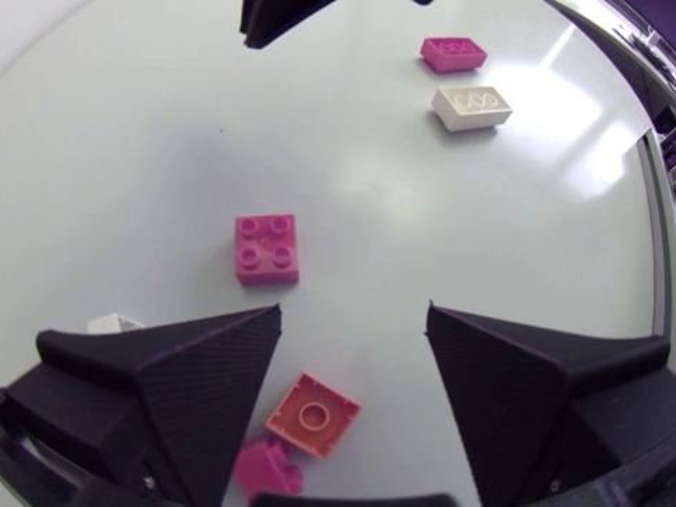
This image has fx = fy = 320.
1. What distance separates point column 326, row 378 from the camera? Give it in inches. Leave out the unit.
6.0
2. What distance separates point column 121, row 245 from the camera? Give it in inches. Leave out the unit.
6.4
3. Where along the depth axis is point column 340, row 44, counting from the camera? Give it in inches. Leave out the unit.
10.0
